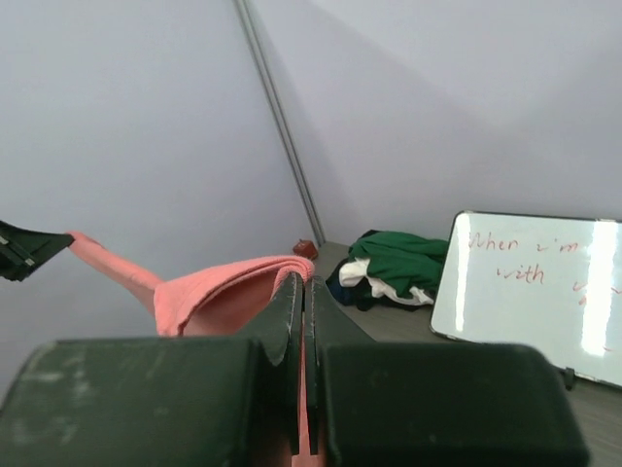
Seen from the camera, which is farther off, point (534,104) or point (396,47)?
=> point (396,47)
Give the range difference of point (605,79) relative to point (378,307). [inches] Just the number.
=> -15.6
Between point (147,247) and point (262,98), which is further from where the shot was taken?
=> point (262,98)
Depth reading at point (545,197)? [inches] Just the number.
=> 30.8
